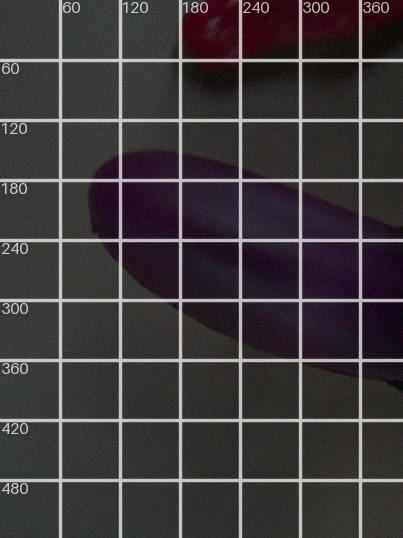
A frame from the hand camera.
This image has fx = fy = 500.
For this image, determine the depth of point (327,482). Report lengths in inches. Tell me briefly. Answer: That's 9.6 in.
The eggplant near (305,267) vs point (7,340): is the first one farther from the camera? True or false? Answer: false
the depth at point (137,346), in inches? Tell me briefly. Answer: 8.7 in from the camera.
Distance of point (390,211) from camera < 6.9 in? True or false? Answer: false
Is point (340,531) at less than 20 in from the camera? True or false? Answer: true
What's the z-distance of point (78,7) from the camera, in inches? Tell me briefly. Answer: 8.2 in from the camera.
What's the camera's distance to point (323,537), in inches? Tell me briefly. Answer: Looks like 9.7 in.
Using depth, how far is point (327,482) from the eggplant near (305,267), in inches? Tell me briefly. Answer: approx 7.1 in
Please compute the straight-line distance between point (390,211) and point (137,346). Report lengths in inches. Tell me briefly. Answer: Somewhere around 5.4 in.
